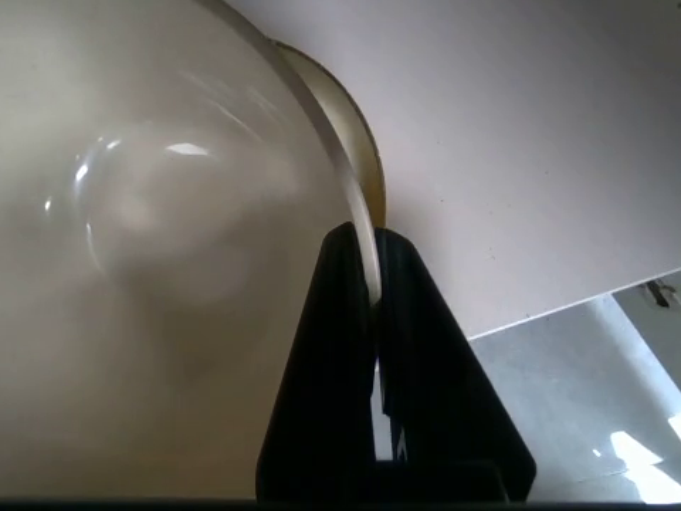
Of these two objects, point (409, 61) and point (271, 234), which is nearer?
point (271, 234)

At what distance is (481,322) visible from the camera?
0.197 meters

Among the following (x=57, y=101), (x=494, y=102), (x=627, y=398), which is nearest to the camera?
(x=57, y=101)

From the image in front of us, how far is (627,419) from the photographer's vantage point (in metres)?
0.539

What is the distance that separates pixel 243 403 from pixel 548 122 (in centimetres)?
16.6

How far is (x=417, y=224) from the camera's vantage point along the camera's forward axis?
207 millimetres

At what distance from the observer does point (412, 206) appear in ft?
0.687

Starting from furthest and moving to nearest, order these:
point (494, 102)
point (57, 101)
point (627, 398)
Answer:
point (627, 398)
point (494, 102)
point (57, 101)

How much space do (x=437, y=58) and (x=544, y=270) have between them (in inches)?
4.16

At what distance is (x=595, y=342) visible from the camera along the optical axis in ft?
1.806

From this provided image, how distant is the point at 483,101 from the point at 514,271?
7.6 centimetres

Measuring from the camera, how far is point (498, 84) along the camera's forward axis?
0.669 feet

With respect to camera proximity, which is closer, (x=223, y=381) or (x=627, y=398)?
(x=223, y=381)

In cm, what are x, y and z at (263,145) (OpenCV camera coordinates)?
(-2.5, -3.5, 14.9)

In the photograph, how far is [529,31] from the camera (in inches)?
7.97

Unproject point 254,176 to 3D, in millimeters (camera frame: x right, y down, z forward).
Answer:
(-29, -26, 155)

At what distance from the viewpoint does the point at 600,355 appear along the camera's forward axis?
0.548 m

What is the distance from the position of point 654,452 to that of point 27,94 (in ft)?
2.153

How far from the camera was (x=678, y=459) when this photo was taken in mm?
524

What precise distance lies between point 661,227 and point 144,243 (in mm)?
198

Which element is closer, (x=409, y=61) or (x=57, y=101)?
(x=57, y=101)

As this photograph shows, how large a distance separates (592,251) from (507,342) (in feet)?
1.375

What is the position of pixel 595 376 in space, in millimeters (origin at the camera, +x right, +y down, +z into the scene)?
(299, 143, 549)
